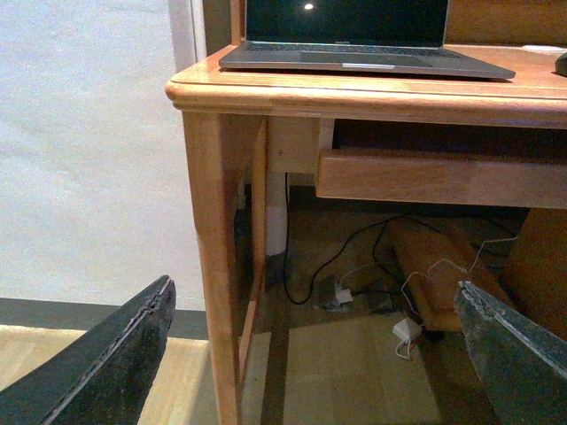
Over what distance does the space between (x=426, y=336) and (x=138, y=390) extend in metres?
1.07

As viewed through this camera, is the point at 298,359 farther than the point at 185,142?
Yes

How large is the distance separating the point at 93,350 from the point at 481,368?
0.09m

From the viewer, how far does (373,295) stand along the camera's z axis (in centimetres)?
115.0

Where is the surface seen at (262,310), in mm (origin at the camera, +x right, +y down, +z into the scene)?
(-62, 282, 1077)

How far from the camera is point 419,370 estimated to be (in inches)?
36.18

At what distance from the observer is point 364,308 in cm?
110.0

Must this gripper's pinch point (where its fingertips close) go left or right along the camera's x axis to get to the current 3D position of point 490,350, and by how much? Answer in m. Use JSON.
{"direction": "right", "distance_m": 0.042}

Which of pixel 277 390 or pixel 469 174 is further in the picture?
pixel 277 390

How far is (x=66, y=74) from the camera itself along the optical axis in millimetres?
602

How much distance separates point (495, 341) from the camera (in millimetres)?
84

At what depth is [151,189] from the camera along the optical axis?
0.71m

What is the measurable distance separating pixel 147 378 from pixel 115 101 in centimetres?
65.0

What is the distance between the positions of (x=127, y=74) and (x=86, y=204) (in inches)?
11.56

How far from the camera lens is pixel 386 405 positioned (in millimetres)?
837

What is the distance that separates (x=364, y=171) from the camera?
13.67 inches

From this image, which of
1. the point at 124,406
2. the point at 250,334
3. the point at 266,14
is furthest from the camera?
the point at 250,334

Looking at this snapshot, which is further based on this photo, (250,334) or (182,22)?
(250,334)

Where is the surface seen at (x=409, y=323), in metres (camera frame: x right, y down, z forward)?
(0.370, 0.310, 1.029)

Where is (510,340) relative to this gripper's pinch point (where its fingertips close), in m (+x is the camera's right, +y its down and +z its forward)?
(0.043, 0.007, -0.022)

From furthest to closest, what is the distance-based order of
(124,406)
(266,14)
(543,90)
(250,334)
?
(250,334) > (266,14) > (543,90) > (124,406)

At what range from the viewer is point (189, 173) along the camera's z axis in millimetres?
376

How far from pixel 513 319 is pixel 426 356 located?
3.289ft

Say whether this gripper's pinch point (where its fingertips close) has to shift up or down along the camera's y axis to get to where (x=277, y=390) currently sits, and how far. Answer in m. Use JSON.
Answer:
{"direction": "down", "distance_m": 0.401}

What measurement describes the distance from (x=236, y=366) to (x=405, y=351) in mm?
585

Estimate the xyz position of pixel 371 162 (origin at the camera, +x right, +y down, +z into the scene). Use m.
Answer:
(0.086, -0.054, 0.343)

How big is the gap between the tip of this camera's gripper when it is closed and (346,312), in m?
1.03
